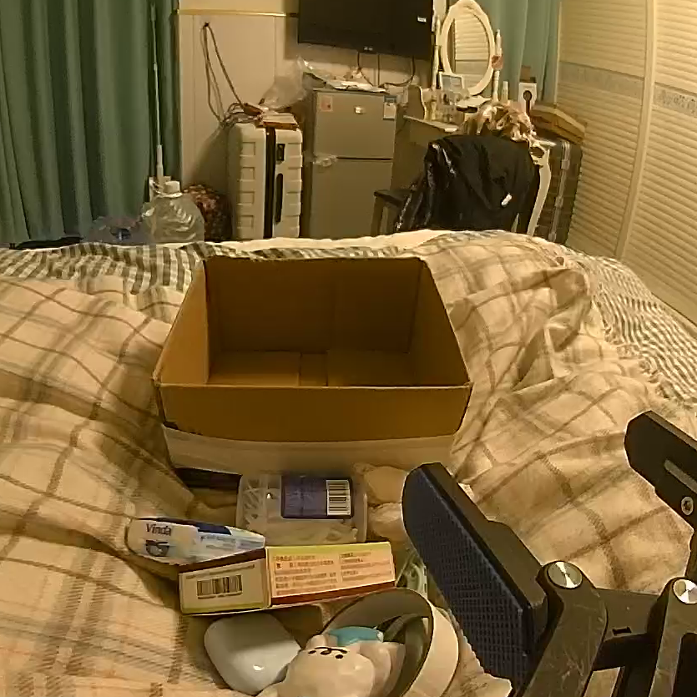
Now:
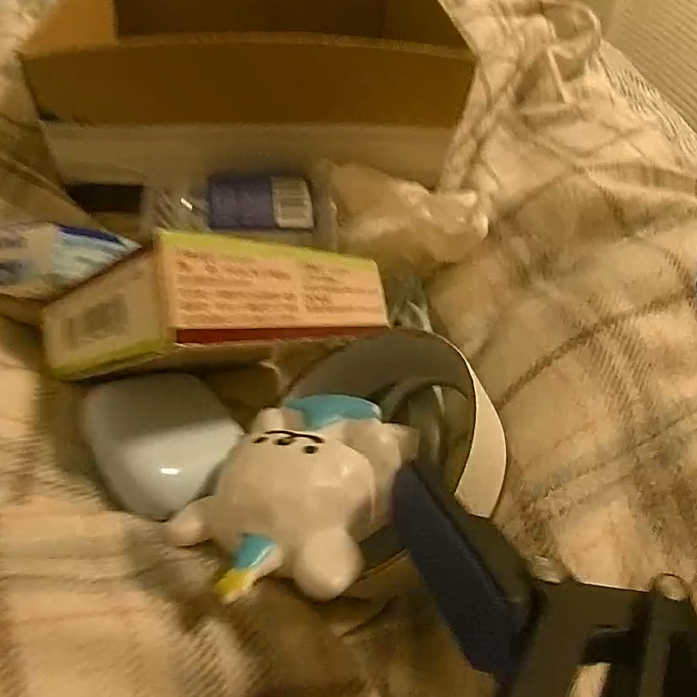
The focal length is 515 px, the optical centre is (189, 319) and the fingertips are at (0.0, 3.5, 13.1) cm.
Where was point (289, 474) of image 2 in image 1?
[327, 669]
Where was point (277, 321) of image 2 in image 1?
[325, 589]
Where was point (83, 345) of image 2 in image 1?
[208, 598]
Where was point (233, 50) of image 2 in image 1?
[305, 399]
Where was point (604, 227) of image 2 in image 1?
[553, 499]
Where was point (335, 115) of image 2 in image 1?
[371, 434]
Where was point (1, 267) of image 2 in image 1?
[153, 544]
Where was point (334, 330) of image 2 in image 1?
[359, 590]
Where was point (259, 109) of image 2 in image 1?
[319, 433]
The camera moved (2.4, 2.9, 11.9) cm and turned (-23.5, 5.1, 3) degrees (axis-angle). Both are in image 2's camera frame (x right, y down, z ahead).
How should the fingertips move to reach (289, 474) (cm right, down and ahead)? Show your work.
Same point in image 1: (327, 669)
Lens distortion: too large to triangulate
Estimated depth ≈ 11.8 cm
Right of the camera ≈ 2.4 cm
Down from the camera ≈ 3.7 cm
From the fingertips = (right, down, depth) - fingertips = (2.4, 3.7, 11.8) - (0.0, 3.5, 13.1) = (2.4, 0.2, -1.3) cm
Would closing now pinch that exact spot? maybe
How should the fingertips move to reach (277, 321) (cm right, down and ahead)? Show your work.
Same point in image 1: (325, 589)
Lens distortion: too large to triangulate
Estimated depth ≈ 14.3 cm
Right of the camera = (x - centre x) * depth / focal length = (277 - 189) * 14.3 / 515 = 2.4 cm
Down from the camera = (y - centre y) * depth / focal length = (321 - 319) * 14.3 / 515 = 0.1 cm
From the fingertips = (right, down, depth) - fingertips = (2.4, 0.1, 14.3) - (0.0, 3.5, 13.1) = (2.4, -3.4, 1.2) cm
Would closing now pinch that exact spot? no
